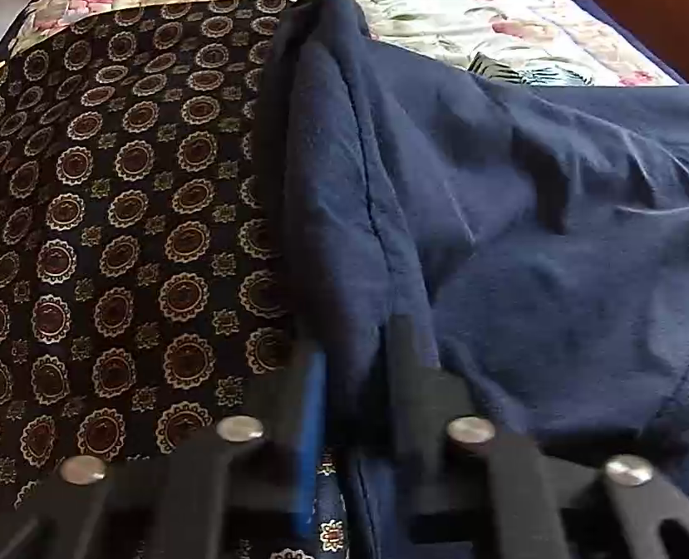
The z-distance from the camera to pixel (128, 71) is 192 mm.
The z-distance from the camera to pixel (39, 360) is 130 mm.
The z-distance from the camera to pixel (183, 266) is 142 mm.
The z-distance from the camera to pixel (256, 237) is 147 mm.
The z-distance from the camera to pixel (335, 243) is 125 mm.
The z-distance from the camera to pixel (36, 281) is 141 mm.
